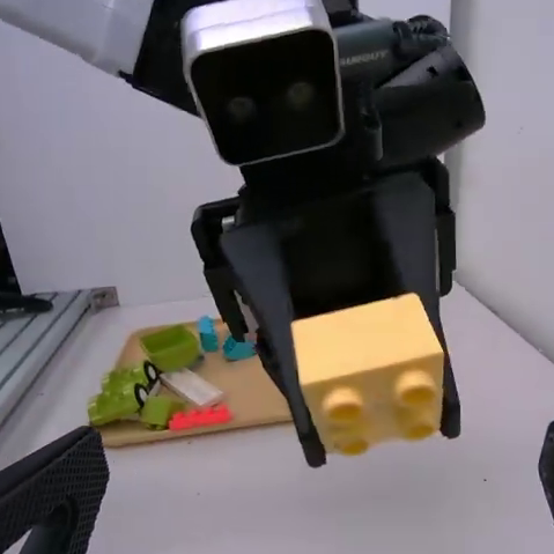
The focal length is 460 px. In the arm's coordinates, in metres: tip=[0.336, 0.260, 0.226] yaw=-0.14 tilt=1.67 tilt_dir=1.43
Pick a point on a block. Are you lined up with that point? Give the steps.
Block: pixel (374, 368)
Going straight down, the gripper lands: below the image
Gap right in the image ≈ 0.013 m
Gap up in the image ≈ 0.011 m
Image right, in the arm's axes = (cos(yaw), sin(yaw)) = (cos(-0.14), sin(-0.14)) = (0.990, -0.140)
Image up, in the arm's axes = (-sin(yaw), cos(yaw)) = (0.140, 0.990)
Move = gap right × image right + gap up × image up = 0.013 × (0.990, -0.140) + 0.011 × (0.140, 0.990) = (0.014, 0.009) m
Target = tip + move = (0.336, 0.260) + (0.014, 0.009) = (0.350, 0.269) m
Distance to move = √(0.014² + 0.009²) = 0.017 m
Lined up (within 0.02 m)? 0.017 < 0.02, so yes
